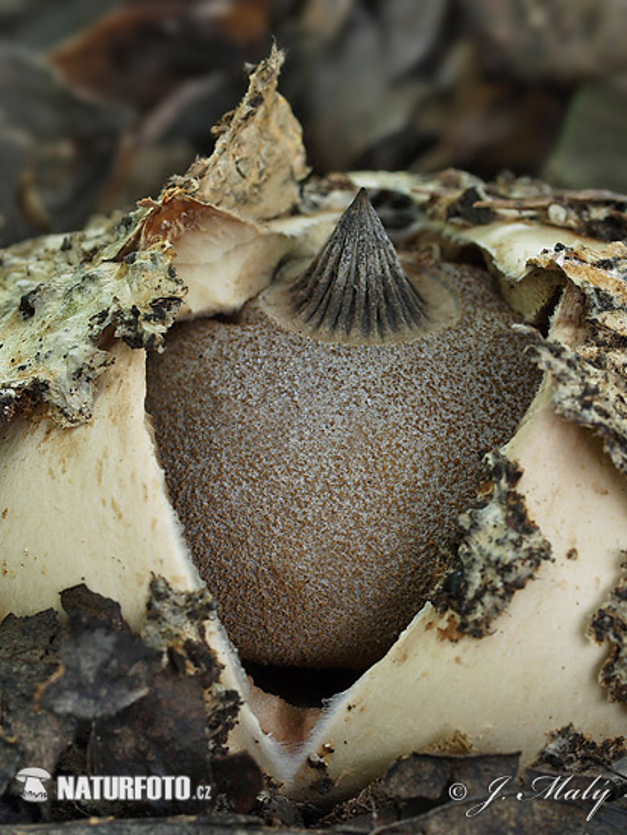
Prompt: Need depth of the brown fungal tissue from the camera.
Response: about 8.1 cm

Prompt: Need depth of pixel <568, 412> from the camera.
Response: about 7.5 cm

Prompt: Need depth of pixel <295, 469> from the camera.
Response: about 8.0 cm

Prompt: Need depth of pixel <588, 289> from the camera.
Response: about 7.9 cm

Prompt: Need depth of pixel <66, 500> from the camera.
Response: about 7.9 cm

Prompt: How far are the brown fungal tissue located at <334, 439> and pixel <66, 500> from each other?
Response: about 1.4 cm

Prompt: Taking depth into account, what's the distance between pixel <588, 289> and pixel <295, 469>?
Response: about 1.7 cm

